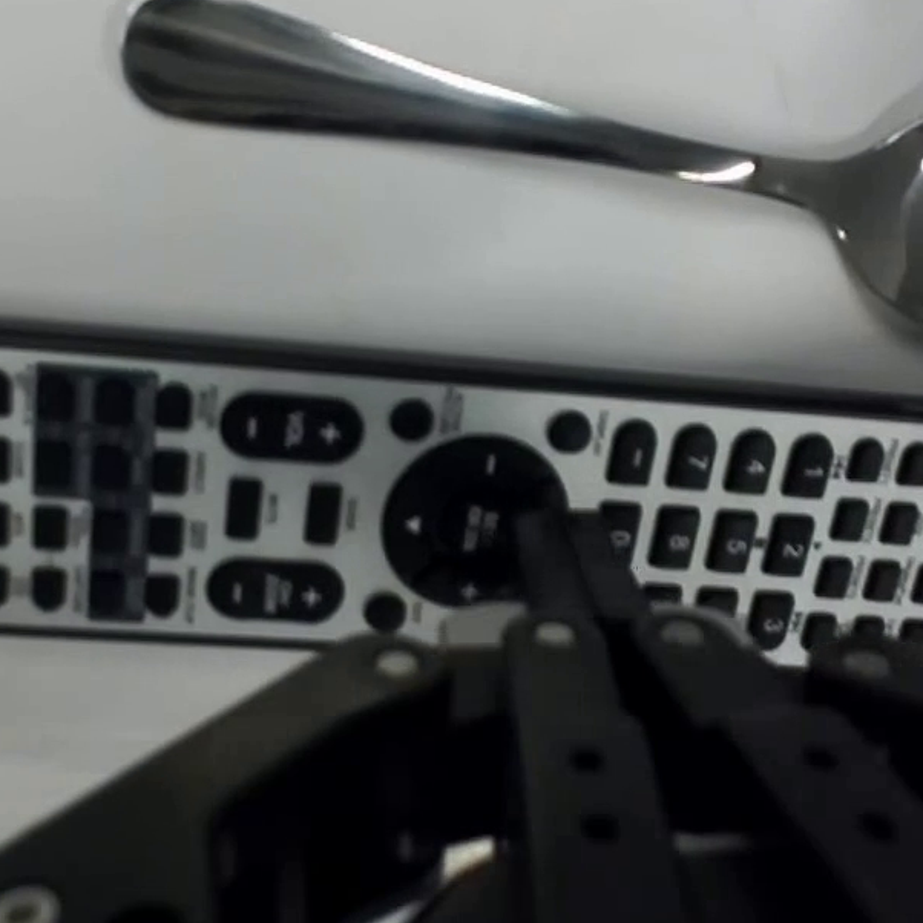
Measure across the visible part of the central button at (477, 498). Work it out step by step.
Actual span ≈ 3.0 cm
Opposite edges: (423, 595), (511, 439)
Span in pixels = √((511 - 423)² + (595 - 439)²) = 179 px
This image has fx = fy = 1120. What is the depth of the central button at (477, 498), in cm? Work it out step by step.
Depth = focal length · actual span / span in pixels = 1120 · 3.0 / 179 = 18.8 cm
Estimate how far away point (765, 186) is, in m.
0.185
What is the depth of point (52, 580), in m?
0.179
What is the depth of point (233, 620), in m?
0.183
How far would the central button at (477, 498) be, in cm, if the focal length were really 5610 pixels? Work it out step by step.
Depth = focal length · actual span / span in pixels = 5610 · 3.0 / 179 = 94.0 cm
